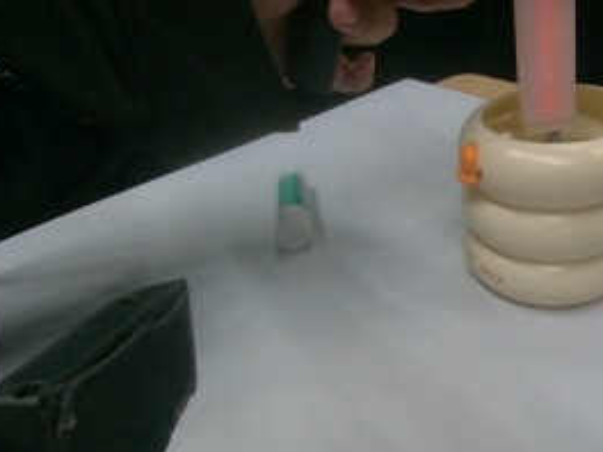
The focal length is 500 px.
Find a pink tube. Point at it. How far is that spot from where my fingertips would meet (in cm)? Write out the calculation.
Where the fingertips would meet: pixel (417, 302), depth ≈ 11.2 cm
Pink tube: pixel (549, 26), depth ≈ 22.8 cm
Forward = object depth − fingertip depth = 22.8 − 11.2 = 11.6 cm
Right of the fingertips ≈ 7.0 cm
Down from the fingertips ≈ -12.1 cm
Total distance = √(forward² + right² + down²) = √(11.6² + 7.0² + (-12.1)²) = 18.2 cm
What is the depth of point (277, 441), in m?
0.24
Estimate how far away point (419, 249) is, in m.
0.35
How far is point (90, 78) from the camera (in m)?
0.21
